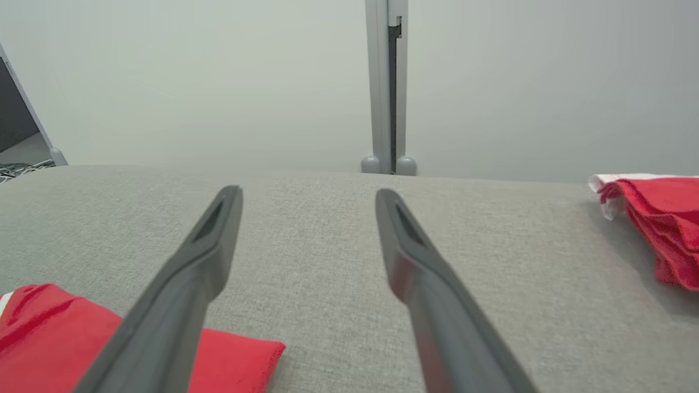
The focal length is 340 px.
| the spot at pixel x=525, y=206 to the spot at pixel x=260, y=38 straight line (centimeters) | 54.6 |
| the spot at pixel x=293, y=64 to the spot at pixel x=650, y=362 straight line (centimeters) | 63.2 |
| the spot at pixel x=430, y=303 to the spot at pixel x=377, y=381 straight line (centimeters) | 15.0 |
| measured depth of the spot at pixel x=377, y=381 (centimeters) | 19.9 |
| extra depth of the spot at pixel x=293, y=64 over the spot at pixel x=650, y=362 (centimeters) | 44.3 |
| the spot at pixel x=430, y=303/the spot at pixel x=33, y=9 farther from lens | spot at pixel x=33, y=9 |
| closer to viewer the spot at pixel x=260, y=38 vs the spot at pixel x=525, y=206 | spot at pixel x=525, y=206 |
